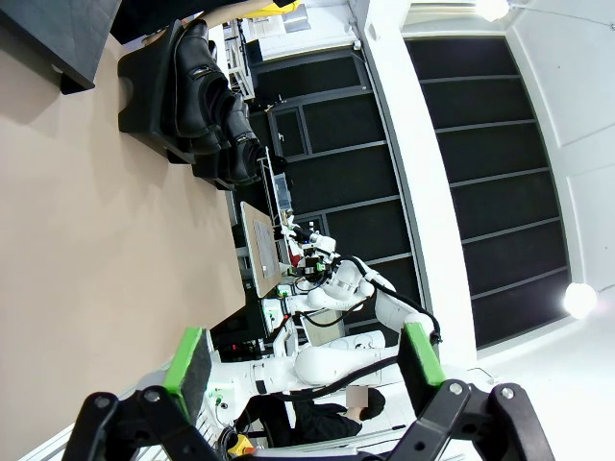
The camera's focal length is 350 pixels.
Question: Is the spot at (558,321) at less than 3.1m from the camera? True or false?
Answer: false

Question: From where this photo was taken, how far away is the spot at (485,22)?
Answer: 4.71m

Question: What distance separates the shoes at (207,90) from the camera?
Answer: 0.60m

